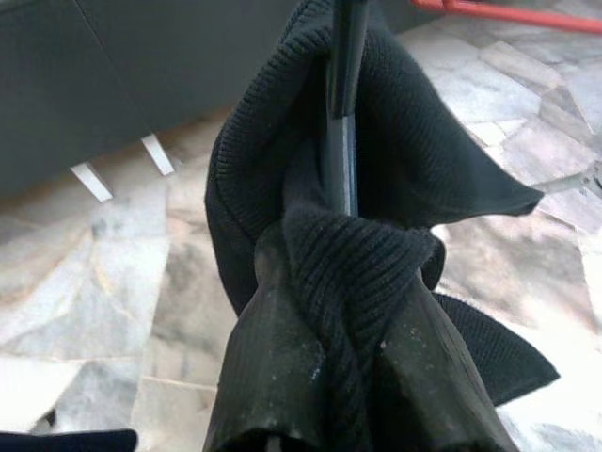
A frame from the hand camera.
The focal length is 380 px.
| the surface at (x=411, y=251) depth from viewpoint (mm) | 62 |
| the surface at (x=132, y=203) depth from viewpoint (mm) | 1028 |
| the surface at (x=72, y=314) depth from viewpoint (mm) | 857 |
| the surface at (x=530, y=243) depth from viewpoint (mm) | 840 |
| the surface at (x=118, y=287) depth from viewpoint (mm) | 885 |
